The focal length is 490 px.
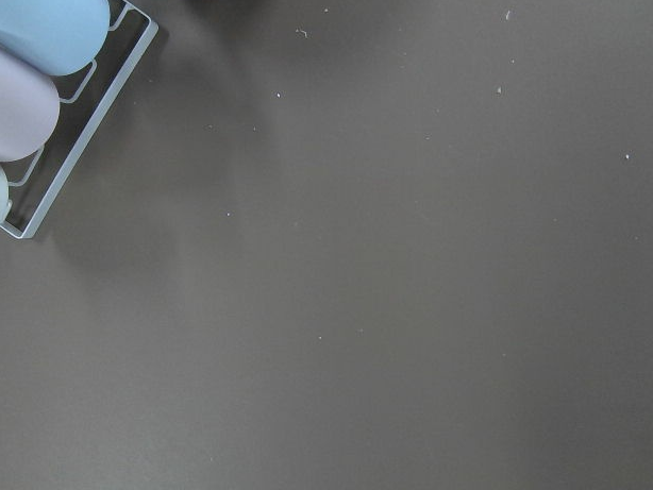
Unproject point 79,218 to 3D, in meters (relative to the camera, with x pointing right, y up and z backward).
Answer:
(-0.223, 0.024, -0.444)

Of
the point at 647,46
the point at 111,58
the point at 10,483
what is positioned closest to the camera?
the point at 647,46

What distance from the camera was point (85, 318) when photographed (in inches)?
17.70

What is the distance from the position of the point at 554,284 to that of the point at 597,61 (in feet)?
0.594

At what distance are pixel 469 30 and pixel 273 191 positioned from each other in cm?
20.7

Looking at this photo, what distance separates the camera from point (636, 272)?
0.401 m

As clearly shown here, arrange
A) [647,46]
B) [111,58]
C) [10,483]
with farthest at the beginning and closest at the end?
[10,483] > [111,58] > [647,46]

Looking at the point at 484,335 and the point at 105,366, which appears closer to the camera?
the point at 484,335

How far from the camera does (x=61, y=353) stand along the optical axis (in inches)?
17.87

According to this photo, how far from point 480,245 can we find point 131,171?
0.308m

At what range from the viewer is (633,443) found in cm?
41.0

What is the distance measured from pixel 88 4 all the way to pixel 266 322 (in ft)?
0.899

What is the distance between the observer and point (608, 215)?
40.1 cm

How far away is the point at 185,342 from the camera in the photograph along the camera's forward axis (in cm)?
44.2

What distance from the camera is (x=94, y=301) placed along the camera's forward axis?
0.448 meters

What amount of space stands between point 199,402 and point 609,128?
1.367ft

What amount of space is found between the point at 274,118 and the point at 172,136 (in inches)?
3.60

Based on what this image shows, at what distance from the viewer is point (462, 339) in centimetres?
41.8

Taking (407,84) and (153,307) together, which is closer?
(407,84)

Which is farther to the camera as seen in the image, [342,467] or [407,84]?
[342,467]

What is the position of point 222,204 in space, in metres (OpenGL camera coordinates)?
(-0.090, 0.035, -0.431)

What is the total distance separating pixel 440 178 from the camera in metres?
0.411

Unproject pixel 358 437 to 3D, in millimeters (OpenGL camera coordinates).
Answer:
(28, -168, -432)
